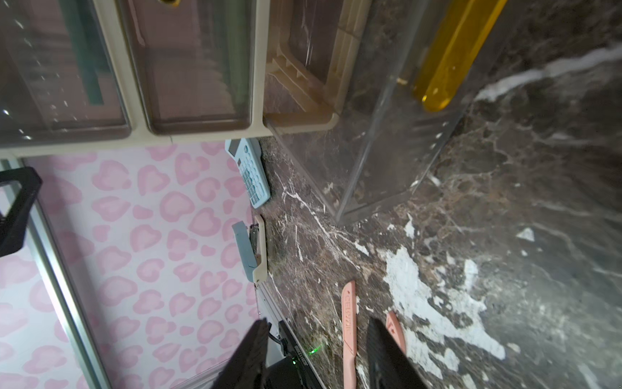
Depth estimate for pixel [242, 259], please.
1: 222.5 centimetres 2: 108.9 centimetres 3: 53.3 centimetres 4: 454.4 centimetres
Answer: 3
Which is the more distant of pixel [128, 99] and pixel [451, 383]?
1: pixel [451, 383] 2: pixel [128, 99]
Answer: 1
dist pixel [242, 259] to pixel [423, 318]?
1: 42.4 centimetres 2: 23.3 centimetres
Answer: 1
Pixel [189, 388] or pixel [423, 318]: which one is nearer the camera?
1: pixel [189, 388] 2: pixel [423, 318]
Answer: 2
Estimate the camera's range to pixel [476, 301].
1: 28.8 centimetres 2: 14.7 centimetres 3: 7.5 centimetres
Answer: 2
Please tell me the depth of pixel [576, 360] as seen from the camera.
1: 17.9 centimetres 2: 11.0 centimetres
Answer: 2
